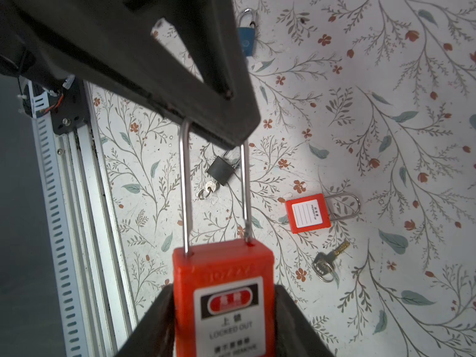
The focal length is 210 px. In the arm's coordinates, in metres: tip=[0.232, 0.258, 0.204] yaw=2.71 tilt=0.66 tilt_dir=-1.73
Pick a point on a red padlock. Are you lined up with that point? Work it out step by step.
Red padlock: pixel (223, 274)
Spot straight below the gripper: (221, 296)
Error right in the picture ~ 0.004 m
Error up in the picture ~ 0.014 m
Picture right, in the arm's axes = (cos(yaw), sin(yaw)) = (cos(2.71), sin(2.71)) = (-0.908, 0.418)
Picture up, in the arm's axes = (-sin(yaw), cos(yaw)) = (-0.418, -0.908)
Move = error right * picture right + error up * picture up = 0.004 * (-0.908, 0.418) + 0.014 * (-0.418, -0.908) = (-0.009, -0.011) m
Target = tip + move = (0.232, 0.258) + (-0.009, -0.011) = (0.223, 0.247) m
Length of the move = sqrt((-0.009)**2 + (-0.011)**2) = 0.014 m
Lined up (within 0.02 m)? 0.014 < 0.02, so yes
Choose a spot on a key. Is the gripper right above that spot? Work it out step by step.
Key: pixel (323, 266)
Spot straight below the gripper: (221, 296)
Error right in the picture ~ 0.089 m
Error up in the picture ~ -0.025 m (measured parallel to the ground, though from here the point appears above the landing spot)
Picture right, in the arm's axes = (cos(yaw), sin(yaw)) = (cos(2.71), sin(2.71)) = (-0.908, 0.418)
Picture up, in the arm's axes = (-sin(yaw), cos(yaw)) = (-0.418, -0.908)
Move = error right * picture right + error up * picture up = 0.089 * (-0.908, 0.418) + (-0.025) * (-0.418, -0.908) = (-0.070, 0.060) m
Target = tip + move = (0.232, 0.258) + (-0.070, 0.060) = (0.162, 0.318) m
Length of the move = sqrt((-0.070)**2 + 0.060**2) = 0.092 m
Lined up (within 0.02 m)? 0.092 >= 0.02, so no
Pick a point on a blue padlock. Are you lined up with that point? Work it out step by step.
Blue padlock: pixel (245, 31)
Spot straight below the gripper: (221, 296)
Error right in the picture ~ 0.000 m
Error up in the picture ~ 0.284 m
Picture right, in the arm's axes = (cos(yaw), sin(yaw)) = (cos(2.71), sin(2.71)) = (-0.908, 0.418)
Picture up, in the arm's axes = (-sin(yaw), cos(yaw)) = (-0.418, -0.908)
Move = error right * picture right + error up * picture up = 0.000 * (-0.908, 0.418) + 0.284 * (-0.418, -0.908) = (-0.119, -0.258) m
Target = tip + move = (0.232, 0.258) + (-0.119, -0.258) = (0.113, 0.000) m
Length of the move = sqrt((-0.119)**2 + (-0.258)**2) = 0.284 m
Lined up (within 0.02 m)? 0.284 >= 0.02, so no
